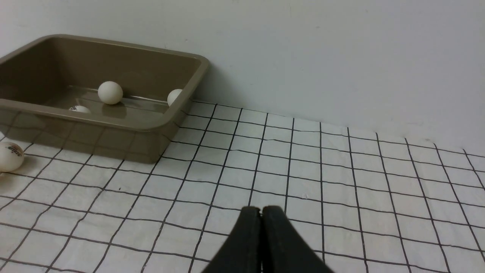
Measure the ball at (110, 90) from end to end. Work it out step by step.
Actual span ≈ 3.9 cm
Endpoints: (110, 81), (110, 104)
Span in pixels = 104 - 81 = 23 px
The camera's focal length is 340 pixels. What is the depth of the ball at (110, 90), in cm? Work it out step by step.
Distance = focal length * actual span / span in pixels = 340 * 3.9 / 23 = 57.7 cm
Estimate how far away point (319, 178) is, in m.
0.501
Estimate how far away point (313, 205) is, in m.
0.457
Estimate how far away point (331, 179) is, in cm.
50.1
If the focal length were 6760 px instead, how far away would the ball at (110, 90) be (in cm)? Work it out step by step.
Distance = focal length * actual span / span in pixels = 6760 * 3.9 / 23 = 1146.3 cm
